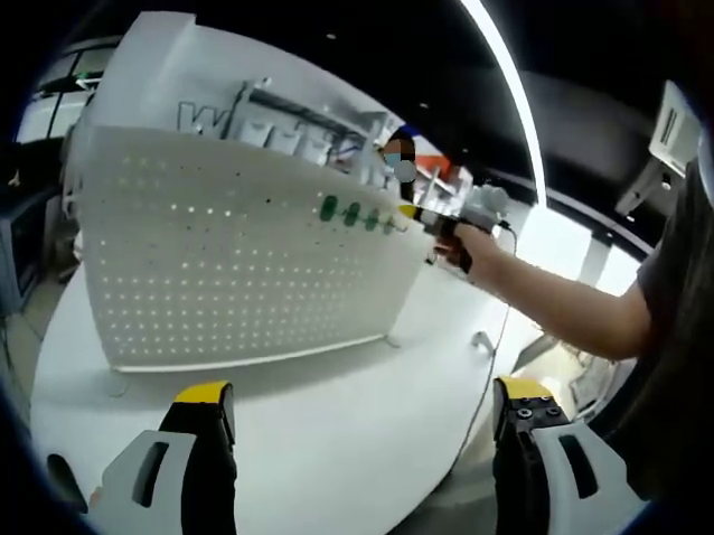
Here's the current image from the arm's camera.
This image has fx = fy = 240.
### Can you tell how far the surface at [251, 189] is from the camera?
11.1 inches

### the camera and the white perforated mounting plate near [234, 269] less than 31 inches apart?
Yes

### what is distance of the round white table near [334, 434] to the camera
12.7 inches

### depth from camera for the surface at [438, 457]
12.4 inches

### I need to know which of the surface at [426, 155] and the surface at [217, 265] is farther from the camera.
The surface at [426, 155]

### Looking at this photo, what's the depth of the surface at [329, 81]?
91.7 inches

